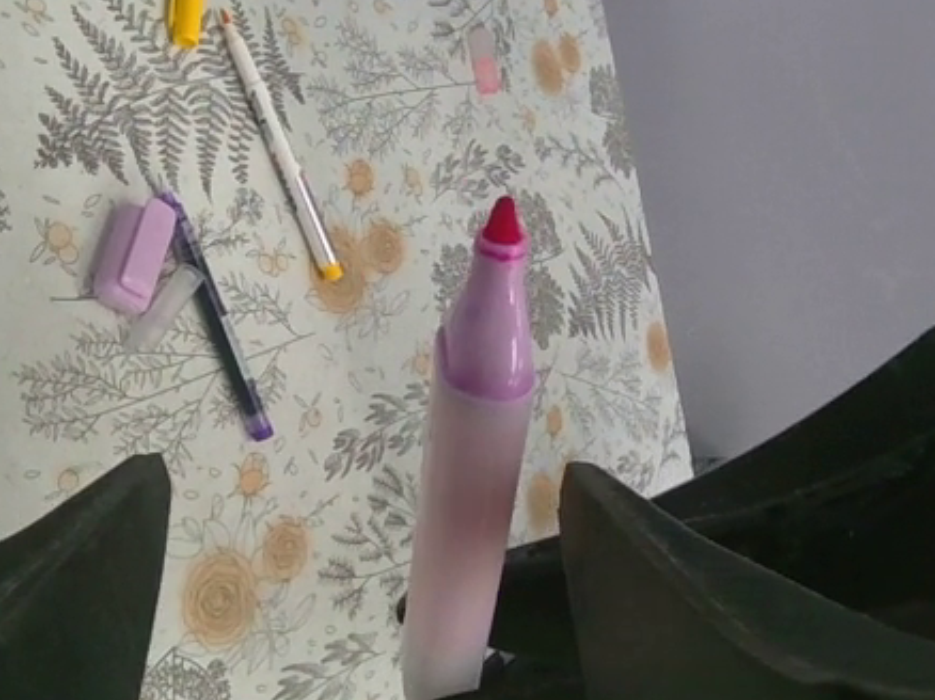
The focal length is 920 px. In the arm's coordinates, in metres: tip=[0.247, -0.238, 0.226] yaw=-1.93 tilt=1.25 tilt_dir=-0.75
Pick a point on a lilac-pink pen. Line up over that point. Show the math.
Lilac-pink pen: at (481, 395)
Where the gripper would land: (369, 477)
Offset right in the picture ≈ -0.006 m, ignoring height (the point only appears right of the landing spot because of the viewpoint)
Offset up in the picture ≈ 0.010 m
Picture right, in the arm's axes = (cos(yaw), sin(yaw)) = (cos(-1.93), sin(-1.93)) = (-0.352, -0.936)
Picture up, in the arm's axes = (-sin(yaw), cos(yaw)) = (0.936, -0.352)
Move = offset right × picture right + offset up × picture up = -0.006 × (-0.352, -0.936) + 0.010 × (0.936, -0.352) = (0.011, 0.002) m
Target = tip + move = (0.247, -0.238) + (0.011, 0.002) = (0.258, -0.236) m
Length of the move = √(0.011² + 0.002²) = 0.011 m
Lined up to begin with (within 0.02 m)? 0.011 < 0.02, so yes
